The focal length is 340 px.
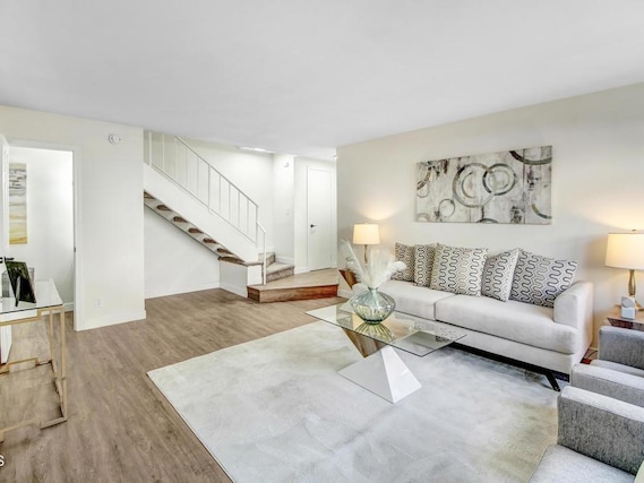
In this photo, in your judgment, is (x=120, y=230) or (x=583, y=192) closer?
(x=583, y=192)

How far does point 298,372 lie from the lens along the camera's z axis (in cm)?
291

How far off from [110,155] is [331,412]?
3.89 m

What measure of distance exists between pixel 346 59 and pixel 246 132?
248 centimetres

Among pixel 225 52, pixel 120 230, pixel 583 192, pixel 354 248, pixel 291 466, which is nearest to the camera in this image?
pixel 291 466

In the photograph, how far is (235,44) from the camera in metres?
2.30

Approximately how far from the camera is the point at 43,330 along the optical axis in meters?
4.11

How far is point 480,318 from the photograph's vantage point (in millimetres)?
3068

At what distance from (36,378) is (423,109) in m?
4.41

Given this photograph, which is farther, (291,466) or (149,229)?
(149,229)

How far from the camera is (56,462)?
186 centimetres

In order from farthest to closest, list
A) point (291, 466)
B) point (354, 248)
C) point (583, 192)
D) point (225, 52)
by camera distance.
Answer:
point (354, 248) > point (583, 192) > point (225, 52) > point (291, 466)

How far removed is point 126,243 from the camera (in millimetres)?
4309

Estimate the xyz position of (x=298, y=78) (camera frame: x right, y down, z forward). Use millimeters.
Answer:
(-201, -1367, 2853)

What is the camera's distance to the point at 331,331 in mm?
3896

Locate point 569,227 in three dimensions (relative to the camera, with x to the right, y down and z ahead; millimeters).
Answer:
(2399, -131, 3329)

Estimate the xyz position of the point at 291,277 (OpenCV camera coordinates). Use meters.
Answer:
(-0.57, 0.68, 6.34)

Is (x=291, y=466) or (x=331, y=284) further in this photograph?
(x=331, y=284)

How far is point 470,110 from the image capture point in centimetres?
368

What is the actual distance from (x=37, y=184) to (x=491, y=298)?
5900 millimetres

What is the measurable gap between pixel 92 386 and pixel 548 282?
13.2 feet

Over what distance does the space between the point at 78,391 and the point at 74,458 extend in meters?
0.86

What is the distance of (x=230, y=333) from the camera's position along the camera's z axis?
3919 millimetres
